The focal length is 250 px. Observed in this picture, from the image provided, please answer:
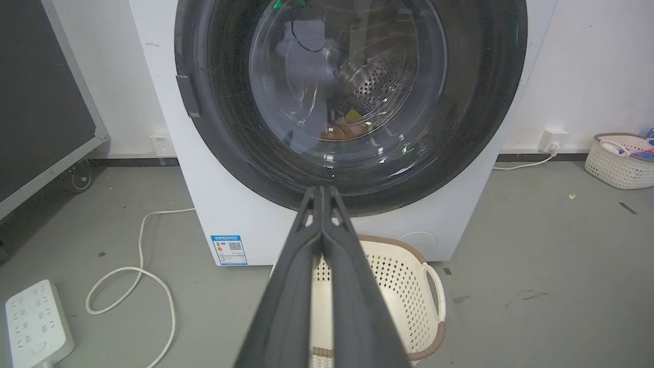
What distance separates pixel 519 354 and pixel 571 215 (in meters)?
0.611

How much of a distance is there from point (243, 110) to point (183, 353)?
0.506 meters

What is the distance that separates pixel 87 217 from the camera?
0.839m

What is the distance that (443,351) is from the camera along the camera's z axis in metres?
0.505

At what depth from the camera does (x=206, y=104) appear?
0.378m

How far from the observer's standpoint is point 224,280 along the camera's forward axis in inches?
25.12

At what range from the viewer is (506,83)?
1.160 feet

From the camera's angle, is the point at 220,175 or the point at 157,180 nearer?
the point at 220,175

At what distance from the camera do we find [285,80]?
423mm

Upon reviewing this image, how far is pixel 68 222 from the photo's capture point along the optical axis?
820mm

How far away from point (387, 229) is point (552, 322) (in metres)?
0.436

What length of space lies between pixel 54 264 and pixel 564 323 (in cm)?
134.5

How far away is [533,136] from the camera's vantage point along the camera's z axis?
41.61 inches

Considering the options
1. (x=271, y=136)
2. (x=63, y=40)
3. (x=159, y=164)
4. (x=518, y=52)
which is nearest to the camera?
(x=518, y=52)

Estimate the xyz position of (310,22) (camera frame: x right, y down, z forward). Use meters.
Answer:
(-0.023, -0.238, 0.375)

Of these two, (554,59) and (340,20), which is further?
(554,59)

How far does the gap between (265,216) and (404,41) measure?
0.424m

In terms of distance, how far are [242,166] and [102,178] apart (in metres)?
1.025

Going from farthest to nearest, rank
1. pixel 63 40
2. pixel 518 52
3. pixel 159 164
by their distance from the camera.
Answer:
pixel 159 164 → pixel 63 40 → pixel 518 52

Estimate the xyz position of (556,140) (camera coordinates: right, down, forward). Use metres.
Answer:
(0.992, -0.164, 1.034)

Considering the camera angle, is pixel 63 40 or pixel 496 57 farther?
pixel 63 40

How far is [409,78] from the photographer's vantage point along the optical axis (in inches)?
16.68

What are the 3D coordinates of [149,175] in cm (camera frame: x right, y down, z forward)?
(-75.5, -1.2, 105.2)
